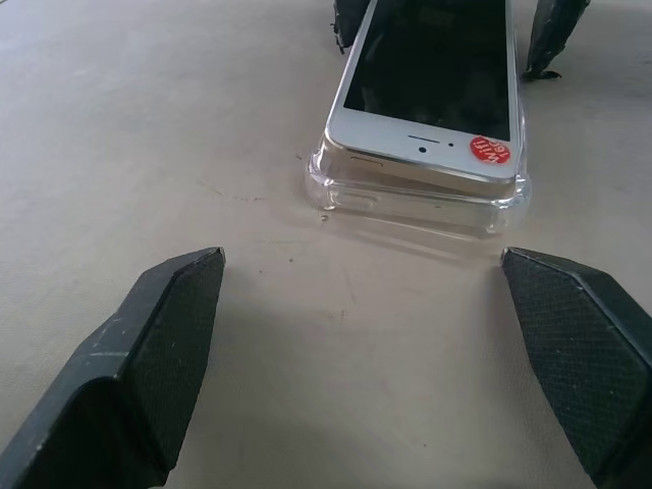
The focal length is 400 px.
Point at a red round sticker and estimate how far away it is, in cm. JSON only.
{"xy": [490, 152], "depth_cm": 10.9}
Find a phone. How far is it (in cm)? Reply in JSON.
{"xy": [426, 111], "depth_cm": 11.8}
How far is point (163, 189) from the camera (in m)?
0.121
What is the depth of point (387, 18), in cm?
14.2
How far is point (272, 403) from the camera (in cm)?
8.7
